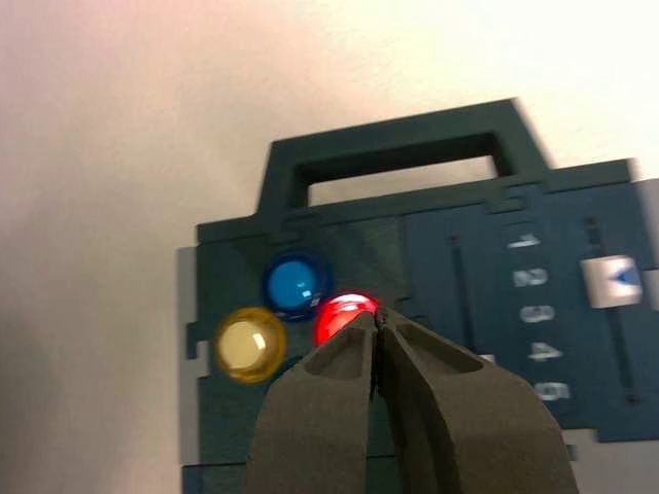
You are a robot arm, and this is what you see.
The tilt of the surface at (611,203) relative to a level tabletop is 1°.
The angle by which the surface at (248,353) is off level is 7°.
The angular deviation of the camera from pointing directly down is 18°.
